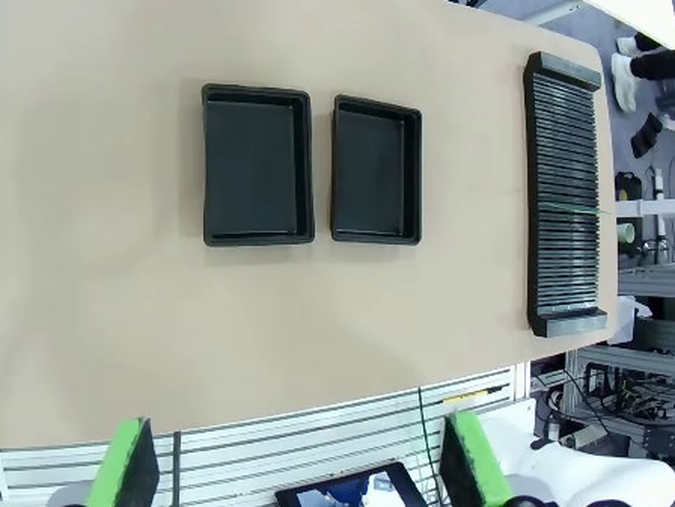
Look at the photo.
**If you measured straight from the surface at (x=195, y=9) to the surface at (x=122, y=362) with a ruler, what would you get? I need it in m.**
It's about 0.440 meters.

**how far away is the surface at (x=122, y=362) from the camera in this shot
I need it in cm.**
It's about 58.6 centimeters away.

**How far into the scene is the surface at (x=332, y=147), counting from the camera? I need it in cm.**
The depth is 70.8 centimeters.

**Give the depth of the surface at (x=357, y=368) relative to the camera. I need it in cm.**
It's roughly 73.4 centimeters from the lens.

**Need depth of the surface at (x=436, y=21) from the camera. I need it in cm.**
The surface at (x=436, y=21) sits about 79.1 centimeters away.

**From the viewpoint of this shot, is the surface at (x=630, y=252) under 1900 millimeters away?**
no

